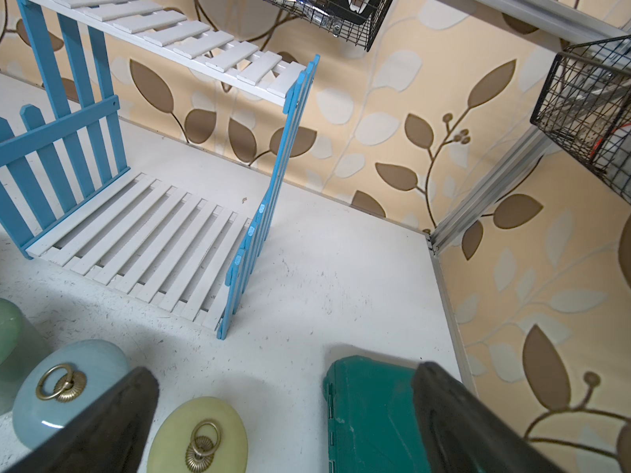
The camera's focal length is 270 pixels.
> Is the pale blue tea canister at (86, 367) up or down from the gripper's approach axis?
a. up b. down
b.
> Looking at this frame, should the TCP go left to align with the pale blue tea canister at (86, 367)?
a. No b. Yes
b.
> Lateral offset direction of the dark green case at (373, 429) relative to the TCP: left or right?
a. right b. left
a.
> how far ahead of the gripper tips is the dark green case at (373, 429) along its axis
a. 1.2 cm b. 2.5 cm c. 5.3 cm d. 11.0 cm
d.
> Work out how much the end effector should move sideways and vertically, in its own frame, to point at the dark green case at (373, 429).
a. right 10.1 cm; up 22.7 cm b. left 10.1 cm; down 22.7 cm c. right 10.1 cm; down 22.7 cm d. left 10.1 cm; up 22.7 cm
c.
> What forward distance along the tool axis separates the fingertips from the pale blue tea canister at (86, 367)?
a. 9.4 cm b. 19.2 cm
a.
